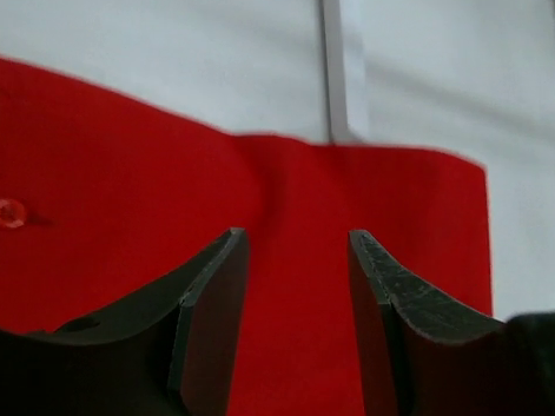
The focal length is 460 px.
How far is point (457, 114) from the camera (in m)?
0.533
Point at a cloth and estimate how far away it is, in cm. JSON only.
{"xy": [127, 185], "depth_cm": 26.2}
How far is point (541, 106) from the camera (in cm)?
68.2
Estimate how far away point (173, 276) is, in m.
0.101
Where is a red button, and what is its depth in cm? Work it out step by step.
Position in the image: (7, 215)
Edge pixels: (7, 198), (7, 228)
Size in pixels = 228 - 198 = 30 px
Physical size: about 1.4 cm
Distance = focal length * physical size / size in pixels = 460 * 1.4 / 30 = 21.5 cm
